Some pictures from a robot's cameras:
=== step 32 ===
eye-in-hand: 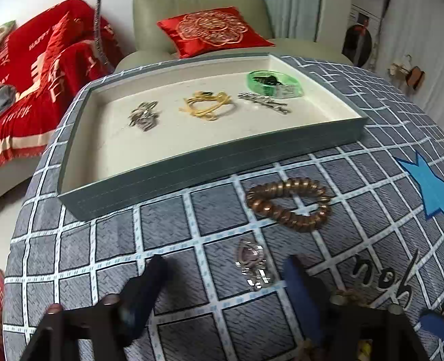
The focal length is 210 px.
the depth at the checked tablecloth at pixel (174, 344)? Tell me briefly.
Around 8.7 centimetres.
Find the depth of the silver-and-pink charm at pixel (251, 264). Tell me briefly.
Maybe 11.7 centimetres.
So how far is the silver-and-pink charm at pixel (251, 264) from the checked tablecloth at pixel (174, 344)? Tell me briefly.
Approximately 6.7 centimetres.
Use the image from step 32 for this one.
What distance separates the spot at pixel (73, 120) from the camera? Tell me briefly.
Around 23.9 centimetres.
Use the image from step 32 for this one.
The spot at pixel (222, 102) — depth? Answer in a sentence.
The camera is 22.2 centimetres from the spot at pixel (222, 102).
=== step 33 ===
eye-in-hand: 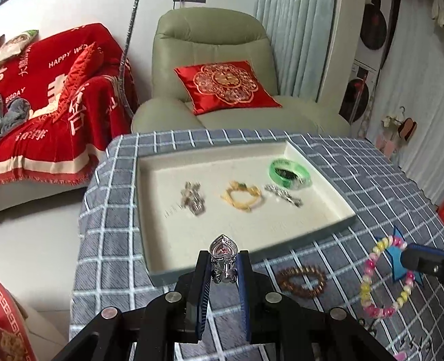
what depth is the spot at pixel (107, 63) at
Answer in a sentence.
The depth is 101.8 centimetres.
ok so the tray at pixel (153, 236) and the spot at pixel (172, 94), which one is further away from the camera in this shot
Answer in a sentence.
The spot at pixel (172, 94) sits farther back.
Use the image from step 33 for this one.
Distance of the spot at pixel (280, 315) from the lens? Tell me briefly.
Estimated at 6.0 centimetres.
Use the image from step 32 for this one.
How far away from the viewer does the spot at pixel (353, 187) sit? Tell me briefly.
Roughly 15.9 centimetres.
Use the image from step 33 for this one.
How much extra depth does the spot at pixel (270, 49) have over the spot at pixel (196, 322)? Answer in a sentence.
That's about 114.8 centimetres.
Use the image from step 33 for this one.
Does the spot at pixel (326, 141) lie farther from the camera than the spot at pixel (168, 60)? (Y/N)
N
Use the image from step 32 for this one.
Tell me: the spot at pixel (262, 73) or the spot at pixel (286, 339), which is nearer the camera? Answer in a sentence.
That would be the spot at pixel (286, 339).
